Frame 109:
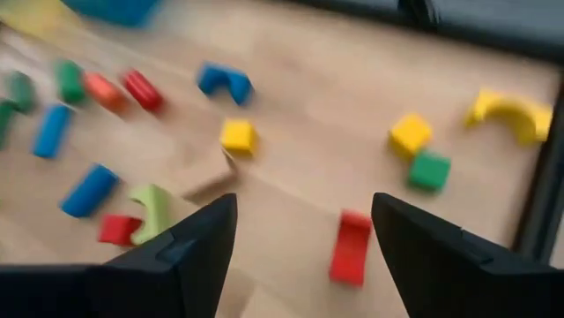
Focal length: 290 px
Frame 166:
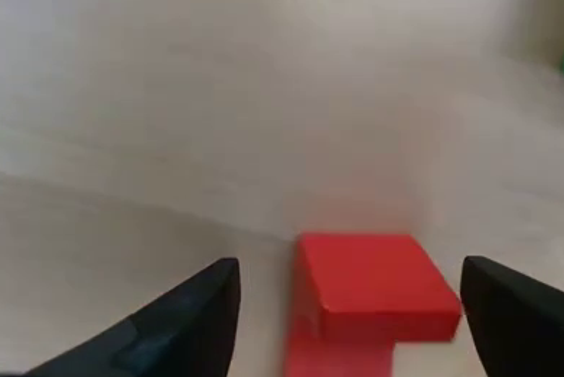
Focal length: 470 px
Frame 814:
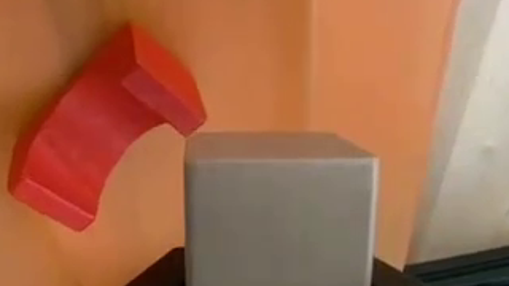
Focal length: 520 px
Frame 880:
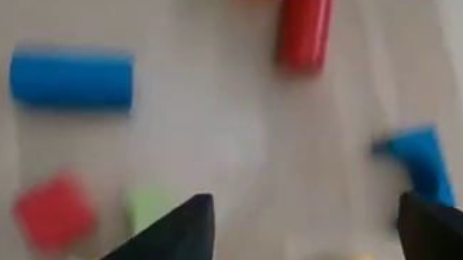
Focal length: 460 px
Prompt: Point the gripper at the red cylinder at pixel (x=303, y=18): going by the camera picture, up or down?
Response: up

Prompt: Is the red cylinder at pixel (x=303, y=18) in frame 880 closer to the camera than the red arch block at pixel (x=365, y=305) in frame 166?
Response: no

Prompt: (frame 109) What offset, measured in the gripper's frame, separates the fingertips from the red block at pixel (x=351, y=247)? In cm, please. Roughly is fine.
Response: right by 5 centimetres, down by 12 centimetres and forward by 13 centimetres

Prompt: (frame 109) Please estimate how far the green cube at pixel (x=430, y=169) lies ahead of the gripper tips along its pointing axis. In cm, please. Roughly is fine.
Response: 15 centimetres

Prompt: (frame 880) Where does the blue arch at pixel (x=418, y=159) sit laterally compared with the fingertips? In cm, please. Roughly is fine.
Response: right by 8 centimetres

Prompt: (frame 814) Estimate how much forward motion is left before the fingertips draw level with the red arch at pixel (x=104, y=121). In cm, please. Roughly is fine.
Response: 7 centimetres

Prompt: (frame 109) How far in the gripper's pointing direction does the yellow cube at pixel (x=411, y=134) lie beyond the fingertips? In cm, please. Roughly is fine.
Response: 17 centimetres

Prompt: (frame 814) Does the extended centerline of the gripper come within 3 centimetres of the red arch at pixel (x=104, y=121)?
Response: no

